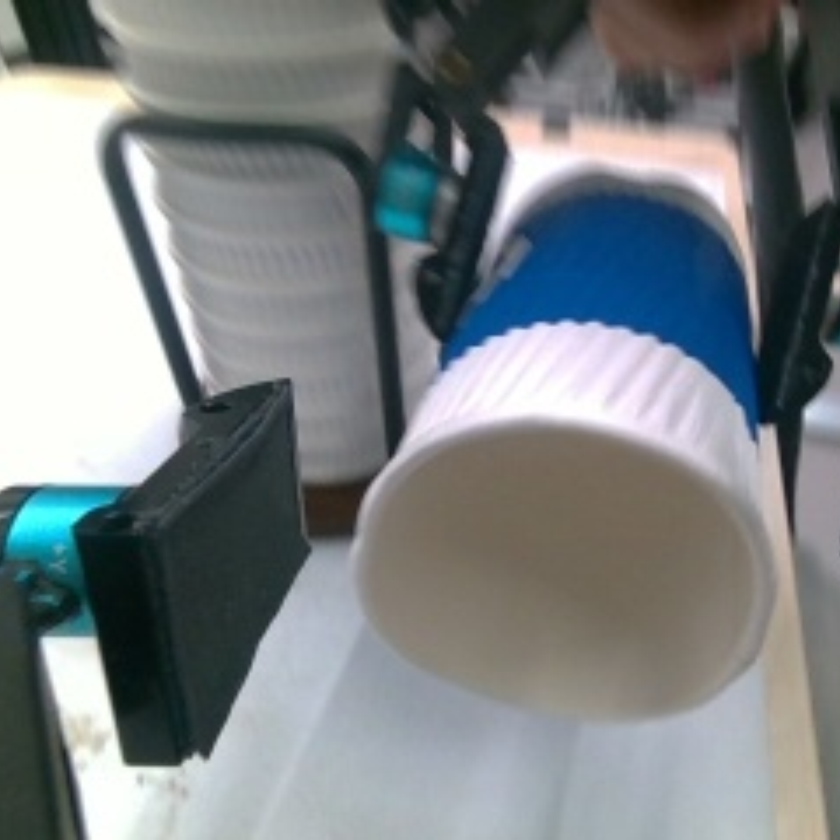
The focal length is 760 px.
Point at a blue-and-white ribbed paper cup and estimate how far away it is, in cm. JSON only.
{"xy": [565, 572], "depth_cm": 11.1}
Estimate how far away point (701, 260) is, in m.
0.138
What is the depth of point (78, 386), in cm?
29.7
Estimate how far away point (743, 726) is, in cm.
20.3
